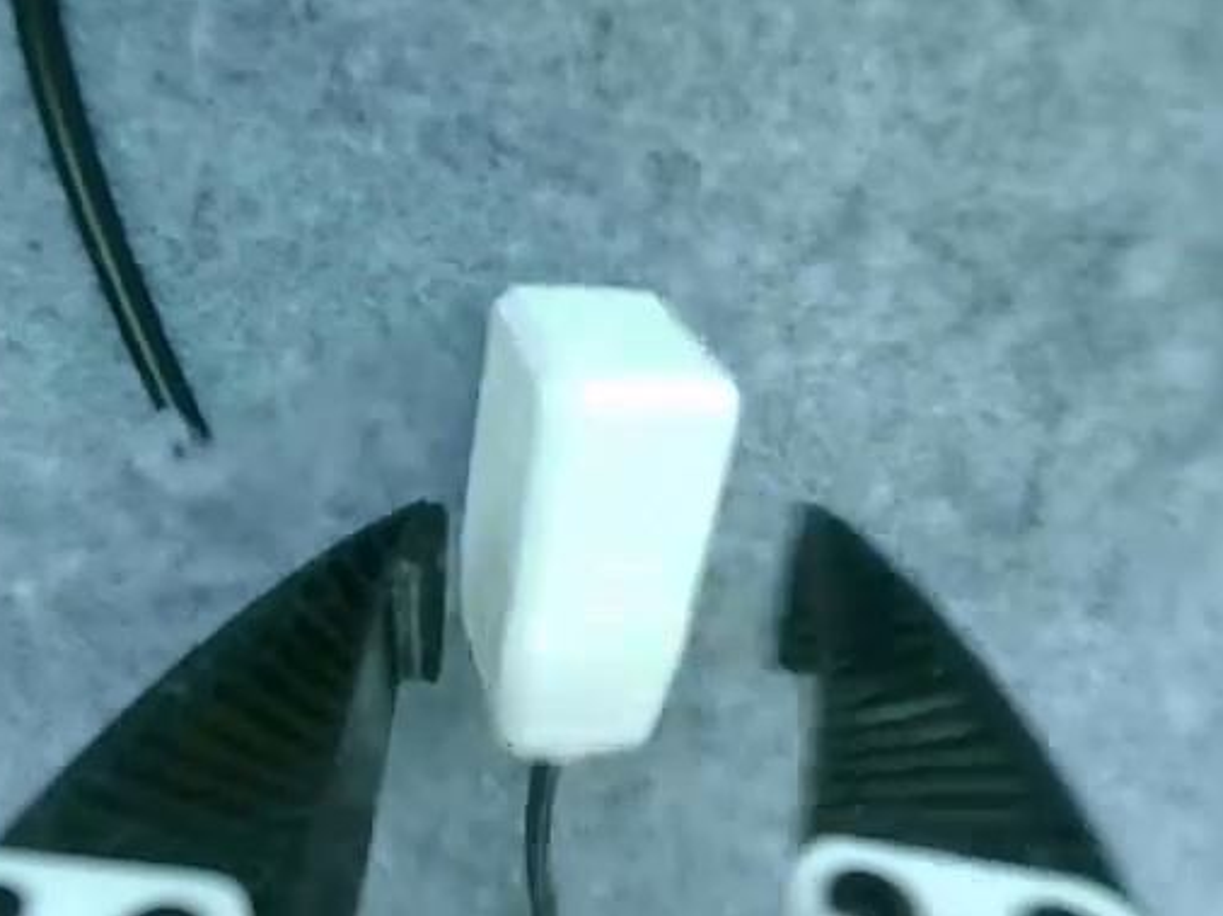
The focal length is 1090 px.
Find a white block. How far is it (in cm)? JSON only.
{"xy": [593, 414], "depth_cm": 11.3}
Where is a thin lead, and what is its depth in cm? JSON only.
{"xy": [540, 835], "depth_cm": 16.1}
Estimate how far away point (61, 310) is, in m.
0.145
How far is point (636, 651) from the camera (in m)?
0.125
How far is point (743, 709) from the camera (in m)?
0.160
